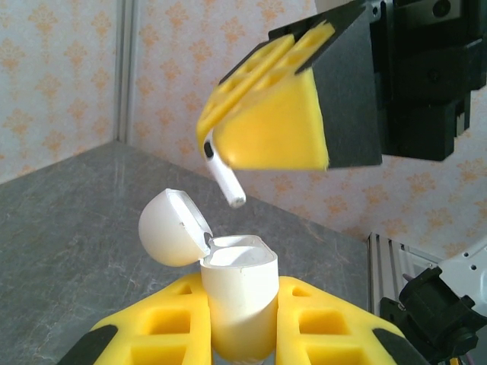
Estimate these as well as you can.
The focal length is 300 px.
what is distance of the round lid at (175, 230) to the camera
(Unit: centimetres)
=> 7.3 cm
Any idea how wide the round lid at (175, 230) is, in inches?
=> 0.7 in
